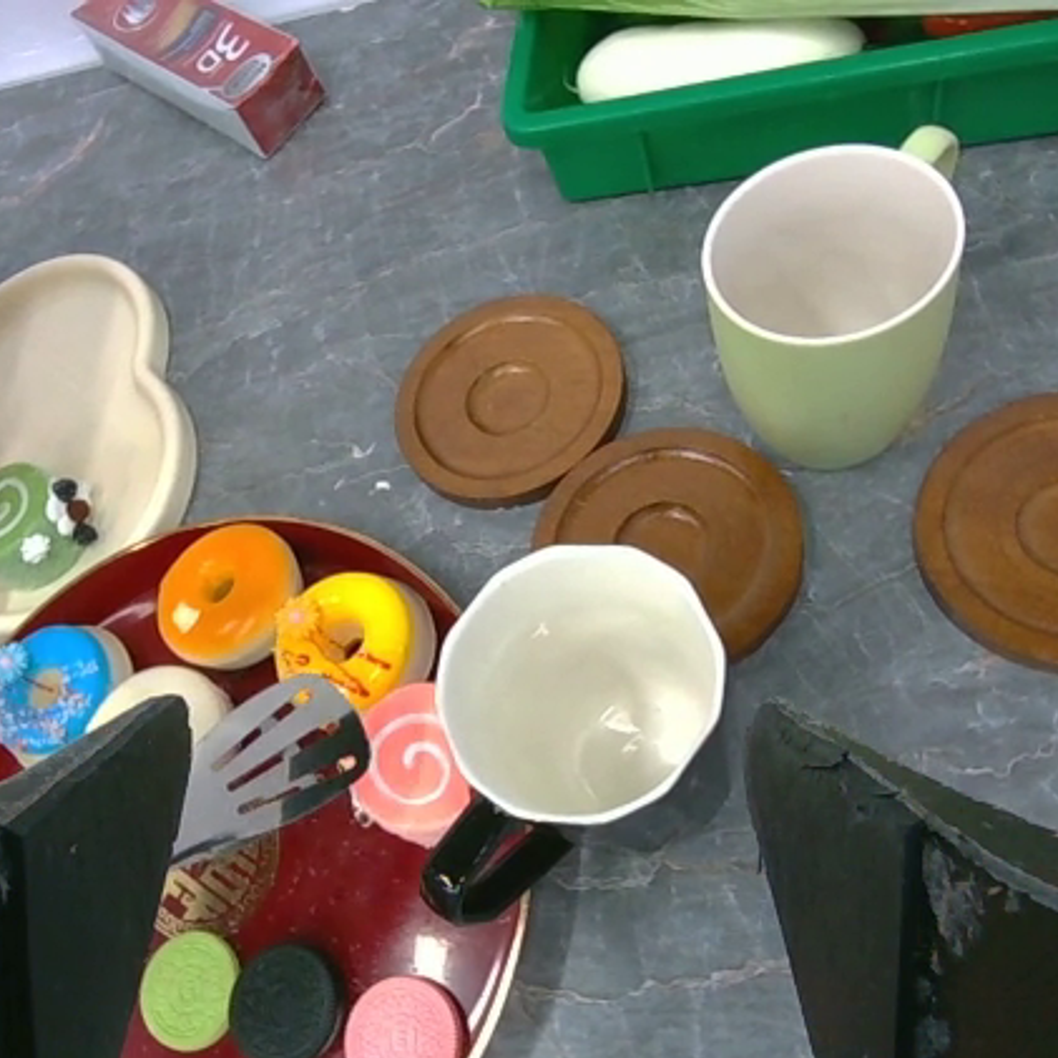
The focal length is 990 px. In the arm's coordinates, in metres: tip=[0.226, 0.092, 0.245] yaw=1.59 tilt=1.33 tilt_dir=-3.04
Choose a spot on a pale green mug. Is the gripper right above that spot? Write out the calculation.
Pale green mug: at (835, 250)
Where the gripper would land: (682, 917)
Error right in the image ≈ 0.090 m
Error up in the image ≈ 0.225 m
Image right, in the arm's axes = (cos(yaw), sin(yaw)) = (cos(1.59), sin(1.59)) = (-0.019, 1.000)
Image up, in the arm's axes = (-sin(yaw), cos(yaw)) = (-1.000, -0.019)
Move = error right × image right + error up × image up = 0.090 × (-0.019, 1.000) + 0.225 × (-1.000, -0.019) = (-0.227, 0.086) m
Target = tip + move = (0.226, 0.092) + (-0.227, 0.086) = (-0.001, 0.178) m
Distance to move = √((-0.227)² + 0.086²) = 0.243 m
Lined up (within 0.02 m)? 0.243 ≥ 0.02, so no
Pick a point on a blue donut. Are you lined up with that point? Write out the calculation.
Blue donut: at (64, 664)
Where the gripper would land: (682, 917)
Error right in the image ≈ -0.260 m
Error up in the image ≈ 0.120 m
Image right, in the arm's axes = (cos(yaw), sin(yaw)) = (cos(1.59), sin(1.59)) = (-0.019, 1.000)
Image up, in the arm's axes = (-sin(yaw), cos(yaw)) = (-1.000, -0.019)
Move = error right × image right + error up × image up = -0.260 × (-0.019, 1.000) + 0.120 × (-1.000, -0.019) = (-0.115, -0.262) m
Target = tip + move = (0.226, 0.092) + (-0.115, -0.262) = (0.111, -0.170) m
Distance to move = √((-0.115)² + (-0.262)²) = 0.286 m
Lined up (within 0.02 m)? 0.286 ≥ 0.02, so no
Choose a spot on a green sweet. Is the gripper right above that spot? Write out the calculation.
Green sweet: at (18, 551)
Where the gripper would land: (682, 917)
Error right in the image ≈ -0.299 m
Error up in the image ≈ 0.185 m
Image right, in the arm's axes = (cos(yaw), sin(yaw)) = (cos(1.59), sin(1.59)) = (-0.019, 1.000)
Image up, in the arm's axes = (-sin(yaw), cos(yaw)) = (-1.000, -0.019)
Move = error right × image right + error up × image up = -0.299 × (-0.019, 1.000) + 0.185 × (-1.000, -0.019) = (-0.179, -0.303) m
Target = tip + move = (0.226, 0.092) + (-0.179, -0.303) = (0.047, -0.211) m
Distance to move = √((-0.179)² + (-0.303)²) = 0.352 m
Lined up (within 0.02 m)? 0.352 ≥ 0.02, so no
